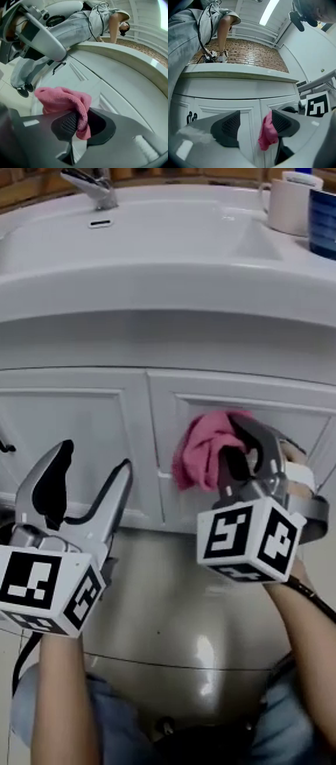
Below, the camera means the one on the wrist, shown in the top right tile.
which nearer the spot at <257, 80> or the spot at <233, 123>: the spot at <233, 123>
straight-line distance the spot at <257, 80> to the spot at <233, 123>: 0.20 m
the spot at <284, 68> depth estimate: 1.19 m
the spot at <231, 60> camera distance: 0.85 m
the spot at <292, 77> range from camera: 0.28 m
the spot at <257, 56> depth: 1.07 m
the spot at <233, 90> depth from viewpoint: 0.20 m
